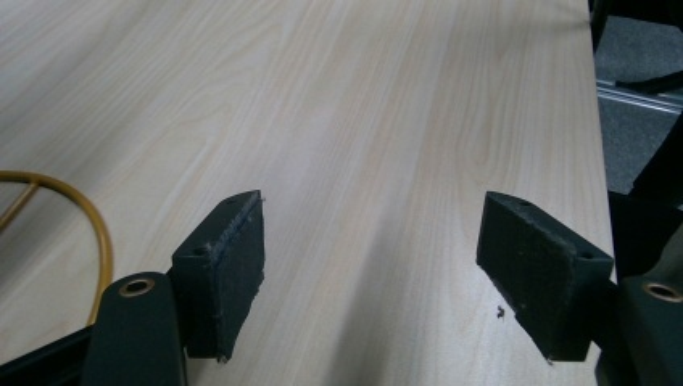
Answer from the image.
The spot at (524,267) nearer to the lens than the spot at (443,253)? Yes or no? Yes
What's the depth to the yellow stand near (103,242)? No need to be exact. 7 in
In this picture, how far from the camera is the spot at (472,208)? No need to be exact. 7 in
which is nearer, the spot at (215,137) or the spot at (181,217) The spot at (181,217)
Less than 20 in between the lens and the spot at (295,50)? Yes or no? Yes
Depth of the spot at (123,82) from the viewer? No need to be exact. 9 in
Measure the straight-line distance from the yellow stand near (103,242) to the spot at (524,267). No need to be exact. 7 in
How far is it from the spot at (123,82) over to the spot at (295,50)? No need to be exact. 5 in
